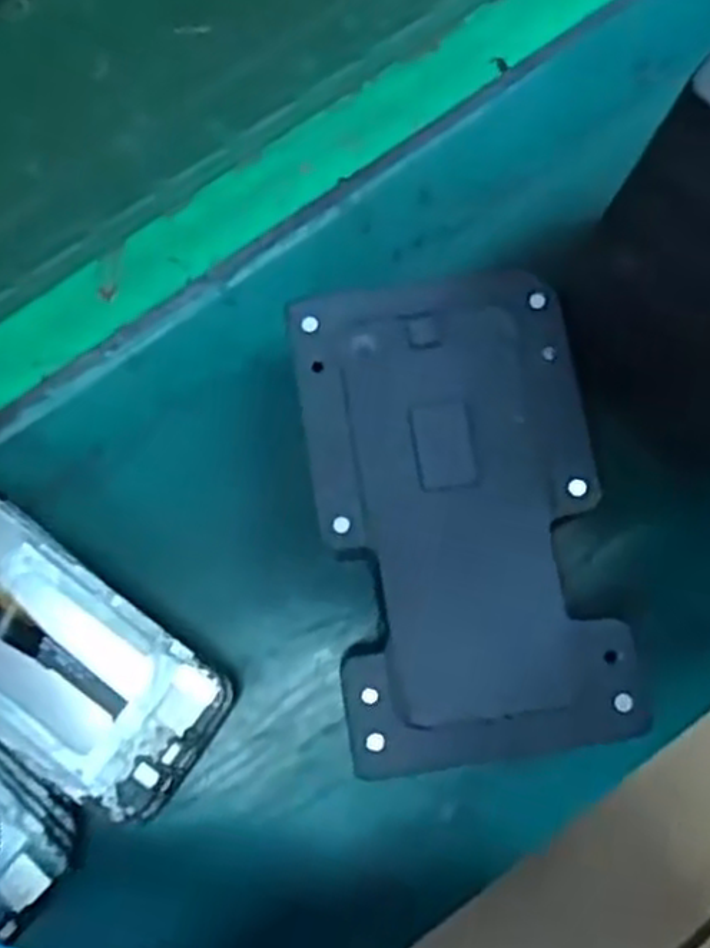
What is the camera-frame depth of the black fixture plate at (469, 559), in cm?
39.2
